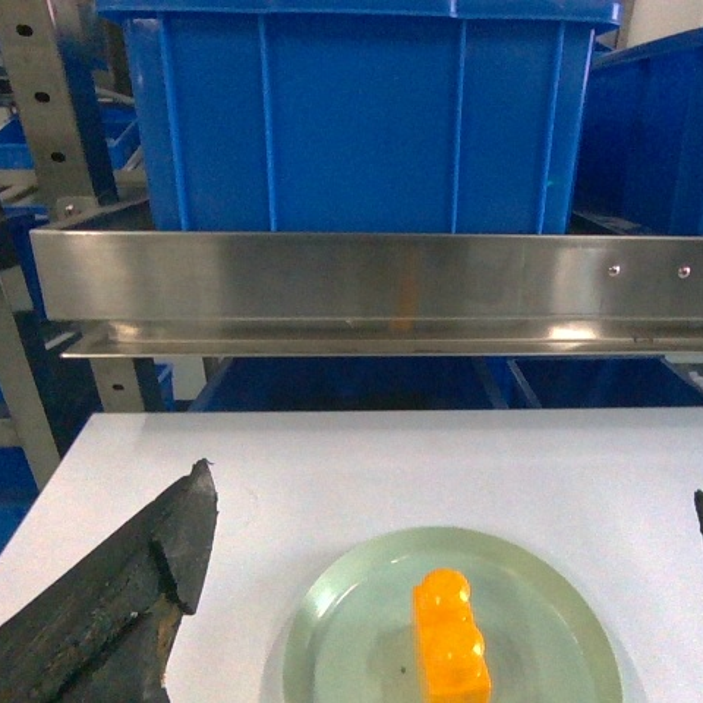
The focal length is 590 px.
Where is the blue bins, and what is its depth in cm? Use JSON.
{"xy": [359, 117], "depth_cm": 41.1}
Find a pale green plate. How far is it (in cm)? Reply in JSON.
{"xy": [344, 630], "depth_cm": 34.9}
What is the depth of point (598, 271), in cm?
46.2
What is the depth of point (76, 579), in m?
0.074
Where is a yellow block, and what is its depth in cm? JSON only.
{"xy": [448, 636], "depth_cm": 30.0}
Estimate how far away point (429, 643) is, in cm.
30.0
